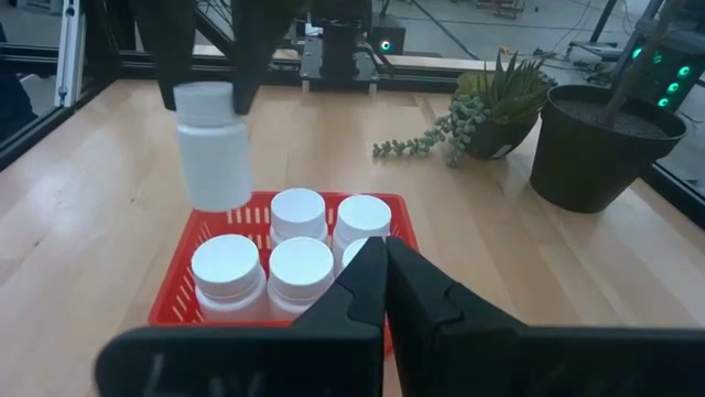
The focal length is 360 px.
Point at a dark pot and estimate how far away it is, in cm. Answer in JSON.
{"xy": [496, 139], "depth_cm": 40.9}
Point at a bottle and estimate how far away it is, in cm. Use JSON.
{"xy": [214, 142], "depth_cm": 20.4}
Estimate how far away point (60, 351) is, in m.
0.223
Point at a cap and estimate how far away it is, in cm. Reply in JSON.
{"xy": [226, 266], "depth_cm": 19.7}
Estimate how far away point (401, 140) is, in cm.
46.8
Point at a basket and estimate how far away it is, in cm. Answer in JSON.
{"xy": [174, 312], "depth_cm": 19.5}
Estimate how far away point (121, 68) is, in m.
0.556
